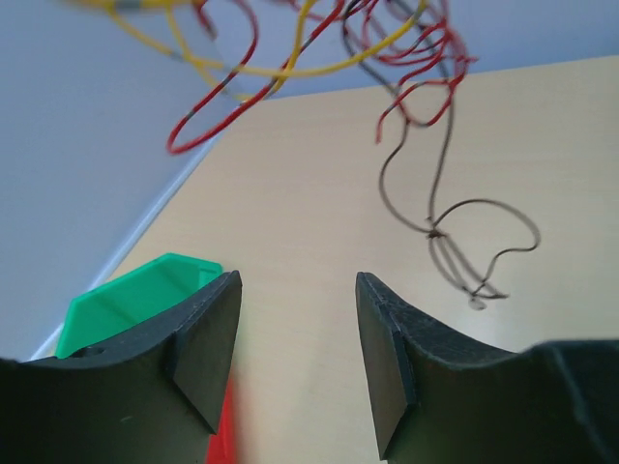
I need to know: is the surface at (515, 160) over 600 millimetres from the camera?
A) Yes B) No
B) No
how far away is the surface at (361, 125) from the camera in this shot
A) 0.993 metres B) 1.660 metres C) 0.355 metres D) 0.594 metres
D) 0.594 metres
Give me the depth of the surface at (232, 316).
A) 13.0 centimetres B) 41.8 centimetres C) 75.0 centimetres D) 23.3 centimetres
A) 13.0 centimetres
